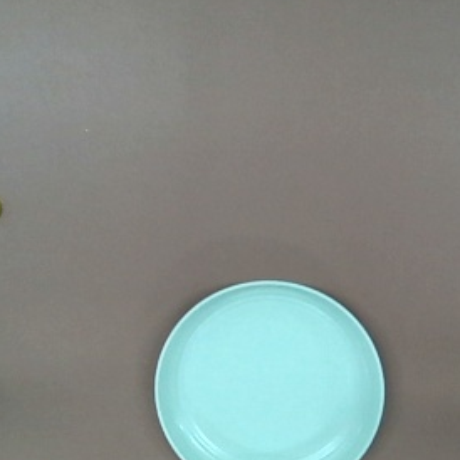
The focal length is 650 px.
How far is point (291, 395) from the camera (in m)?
0.584
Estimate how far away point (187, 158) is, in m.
0.556
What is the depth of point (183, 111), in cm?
55.0
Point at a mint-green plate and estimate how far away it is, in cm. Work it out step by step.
Location: (271, 378)
Edge pixels: (155, 390), (383, 390)
Span in the image = 383 − 155 = 228 px
Real span ≈ 19.9 cm
Depth = focal length × real span ÷ span in the image = 650 × 19.9 ÷ 228 = 56.7 cm
